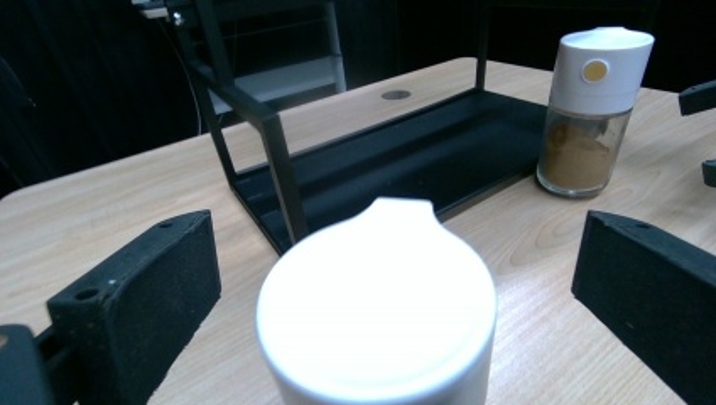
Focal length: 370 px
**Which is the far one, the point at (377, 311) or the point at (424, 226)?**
Between the point at (377, 311) and the point at (424, 226), the greater distance from the camera belongs to the point at (424, 226).

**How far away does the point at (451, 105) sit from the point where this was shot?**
From where the picture was taken, the point at (451, 105) is about 465 mm away.

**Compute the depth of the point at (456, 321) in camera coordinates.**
The range from the camera to the point at (456, 321) is 73 mm.

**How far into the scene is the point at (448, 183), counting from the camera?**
The point at (448, 183) is at a depth of 312 mm.

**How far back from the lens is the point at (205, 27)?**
The range from the camera to the point at (205, 27) is 195 mm.

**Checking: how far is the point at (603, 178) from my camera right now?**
The scene depth at the point at (603, 178) is 276 mm.

